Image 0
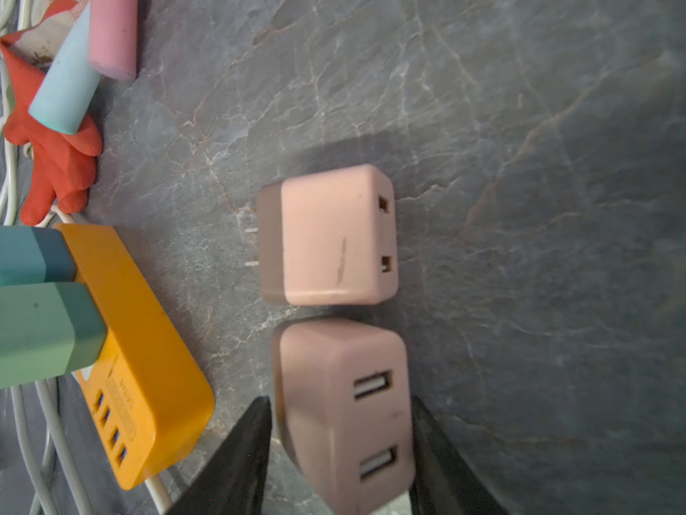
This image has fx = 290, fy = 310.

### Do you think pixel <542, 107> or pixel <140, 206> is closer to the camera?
Pixel <542, 107>.

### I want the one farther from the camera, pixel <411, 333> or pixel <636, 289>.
Pixel <411, 333>.

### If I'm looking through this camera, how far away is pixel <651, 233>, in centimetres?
7.5 cm.

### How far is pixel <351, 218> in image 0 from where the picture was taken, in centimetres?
8.6 cm.

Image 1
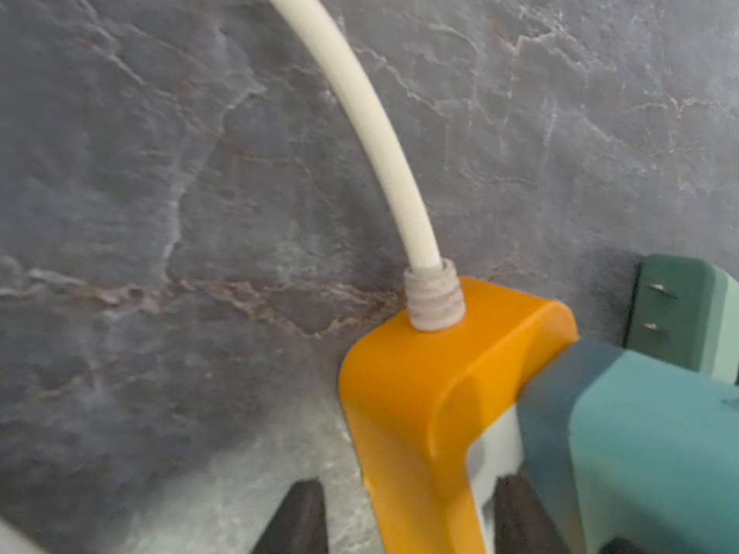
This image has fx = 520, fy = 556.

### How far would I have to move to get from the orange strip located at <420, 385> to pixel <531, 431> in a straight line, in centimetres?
2.7 cm.

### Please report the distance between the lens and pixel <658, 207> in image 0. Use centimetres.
7.4 cm.

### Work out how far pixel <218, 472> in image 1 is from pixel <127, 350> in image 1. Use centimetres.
3.1 cm.

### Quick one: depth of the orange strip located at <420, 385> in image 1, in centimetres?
10.6 cm.

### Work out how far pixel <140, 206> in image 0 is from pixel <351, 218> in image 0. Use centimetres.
17.5 cm.

